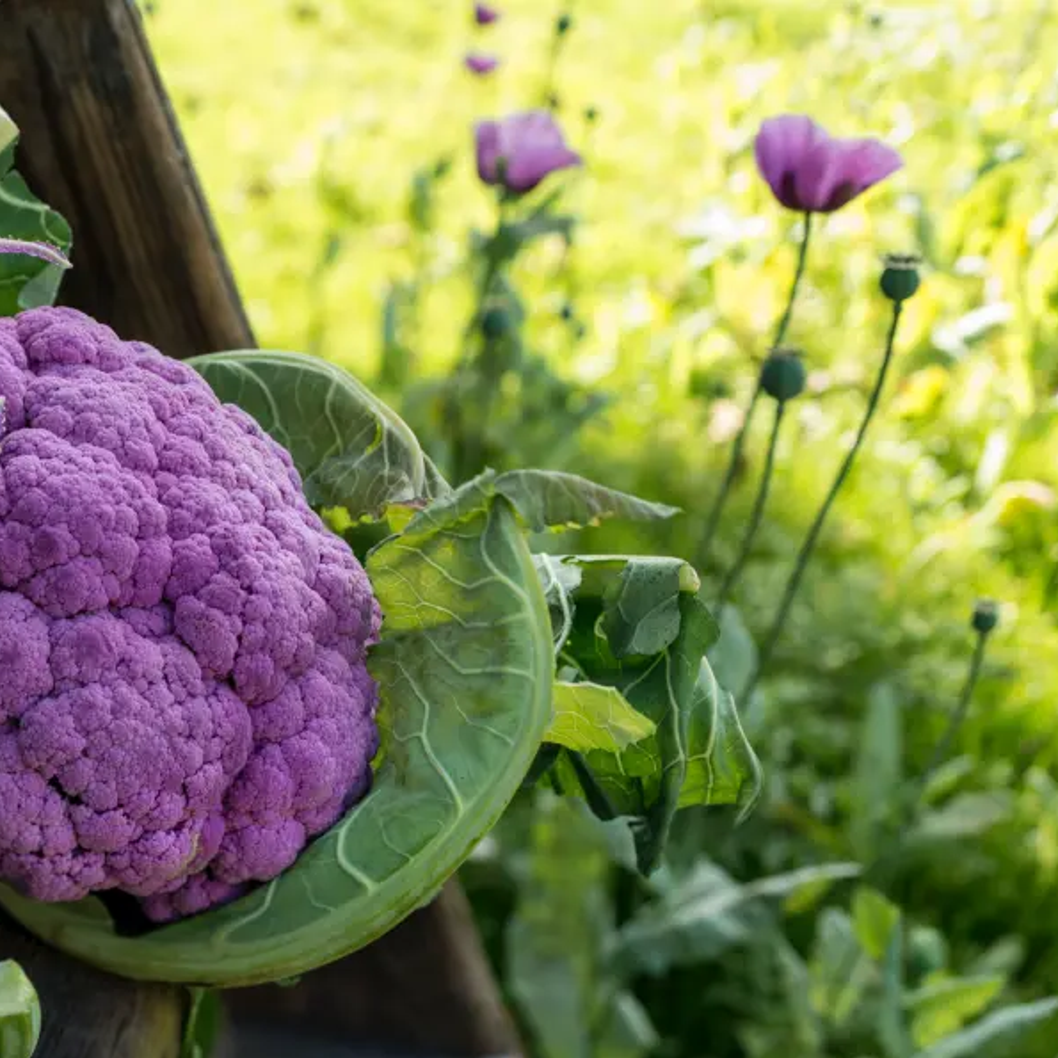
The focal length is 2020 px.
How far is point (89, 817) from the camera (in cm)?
73.2
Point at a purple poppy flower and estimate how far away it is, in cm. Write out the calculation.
Pixel: (818, 164)
Edge pixels: (756, 153), (900, 168)
Size in pixels = √((900 - 756)² + (168 - 153)²) = 145 px
Actual size ≈ 7.5 cm
Distance from the camera = focal length × actual size / size in pixels = 2020 × 7.5 / 145 = 104.5 cm
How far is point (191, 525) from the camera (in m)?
0.770
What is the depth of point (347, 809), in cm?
79.6
